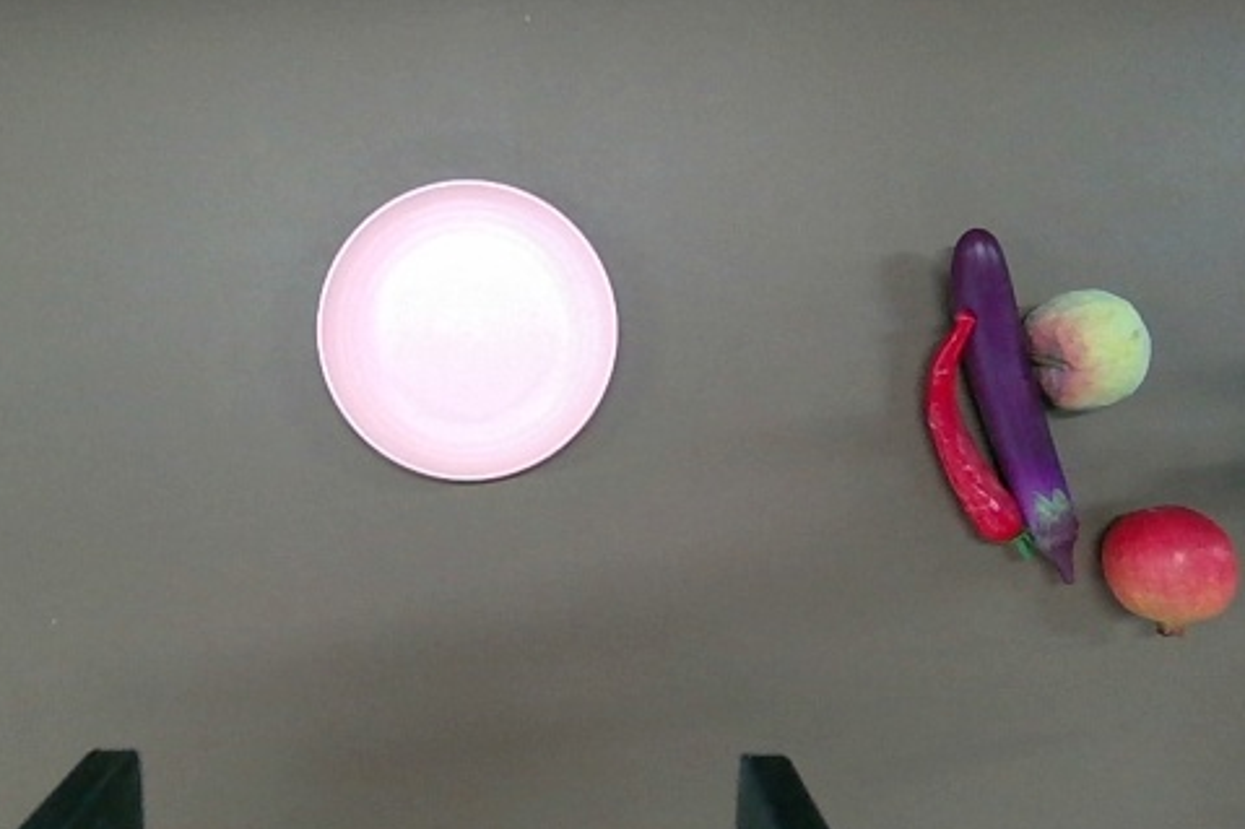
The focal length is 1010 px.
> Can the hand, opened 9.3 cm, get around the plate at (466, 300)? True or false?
False.
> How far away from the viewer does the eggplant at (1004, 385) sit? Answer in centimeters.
The z-distance from the camera to the eggplant at (1004, 385) is 67.1 cm.
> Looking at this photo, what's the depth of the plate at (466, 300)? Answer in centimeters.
The plate at (466, 300) appears at a camera distance of 67.9 cm.
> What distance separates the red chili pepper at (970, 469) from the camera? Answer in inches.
The red chili pepper at (970, 469) lies at roughly 26.8 in from the camera.
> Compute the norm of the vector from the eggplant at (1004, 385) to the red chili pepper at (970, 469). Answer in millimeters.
Measured in 3D, the distance from the eggplant at (1004, 385) to the red chili pepper at (970, 469) is 60 mm.
